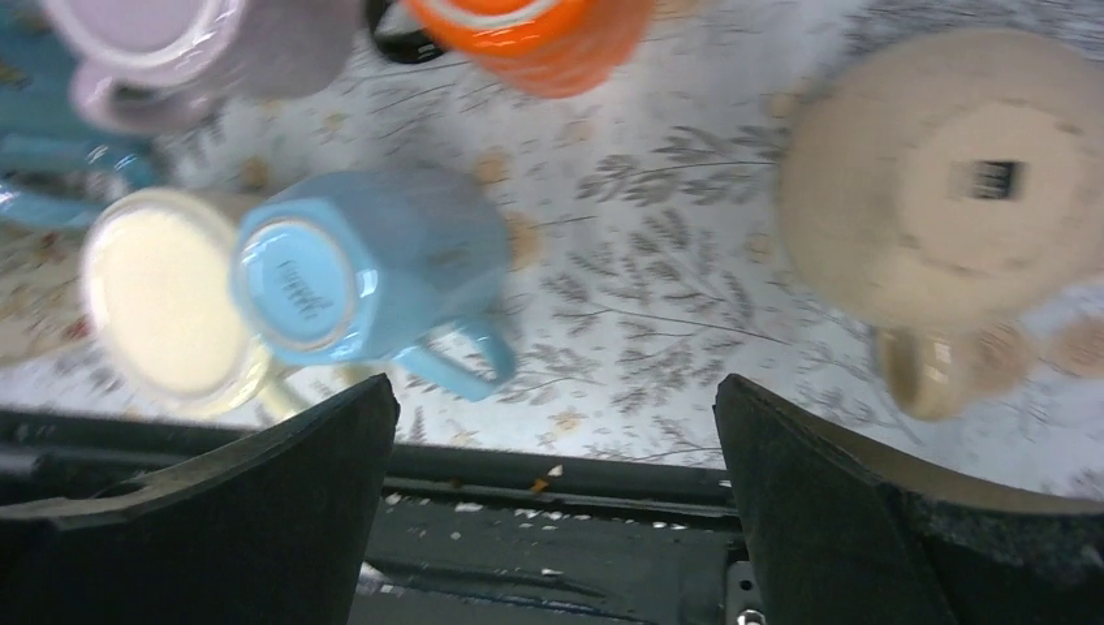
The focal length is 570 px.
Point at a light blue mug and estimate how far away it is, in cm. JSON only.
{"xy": [374, 253], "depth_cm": 18.7}
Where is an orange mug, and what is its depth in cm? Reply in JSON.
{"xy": [550, 44], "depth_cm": 18.9}
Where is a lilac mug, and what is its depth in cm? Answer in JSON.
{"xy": [189, 51], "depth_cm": 21.1}
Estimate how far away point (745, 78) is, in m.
0.245
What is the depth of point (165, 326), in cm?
24.3
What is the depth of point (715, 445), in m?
0.285
